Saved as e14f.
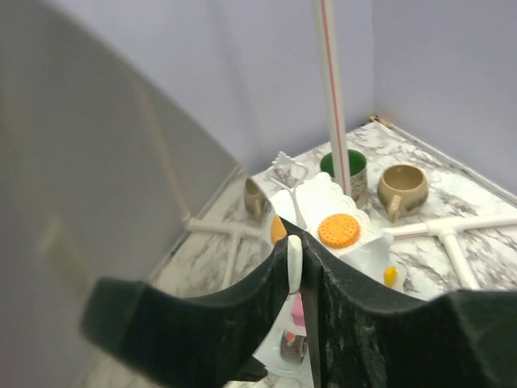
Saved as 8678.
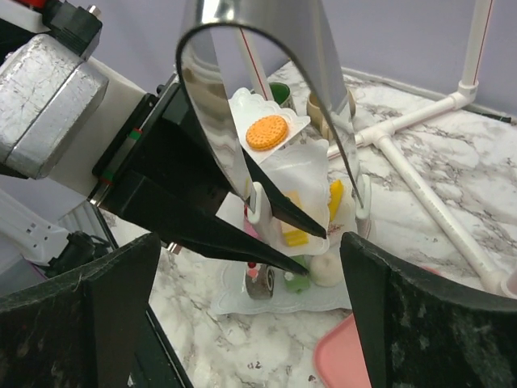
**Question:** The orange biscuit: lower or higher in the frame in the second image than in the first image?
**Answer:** higher

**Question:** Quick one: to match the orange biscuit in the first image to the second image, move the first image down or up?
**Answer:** up

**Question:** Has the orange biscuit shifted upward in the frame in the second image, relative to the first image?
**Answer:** yes

